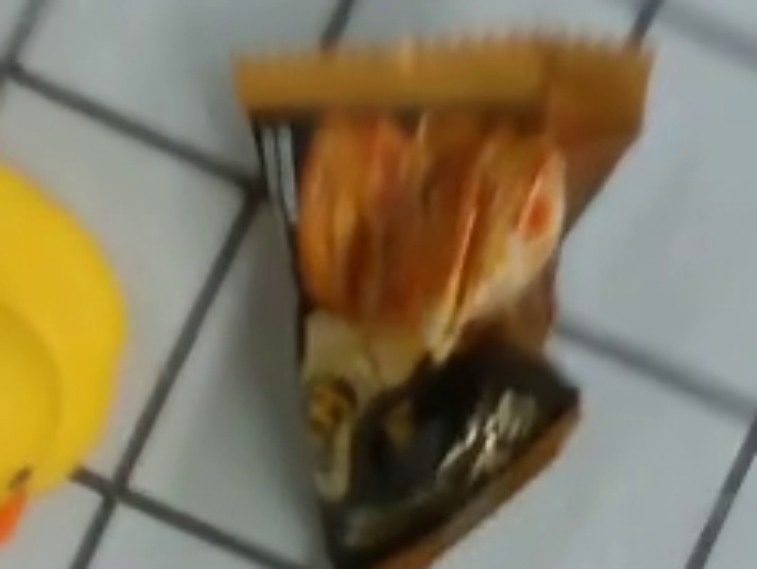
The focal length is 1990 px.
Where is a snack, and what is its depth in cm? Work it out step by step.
Location: (431, 167)
Opposite edges: (436, 42), (518, 488)
Span in the image = √((518 - 436)² + (488 - 42)²) = 453 px
True span ≈ 6.1 cm
Distance from the camera = focal length · true span / span in the image = 1990 · 6.1 / 453 = 26.8 cm
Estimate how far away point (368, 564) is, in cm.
28.1
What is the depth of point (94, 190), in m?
0.295
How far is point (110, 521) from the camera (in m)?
0.297
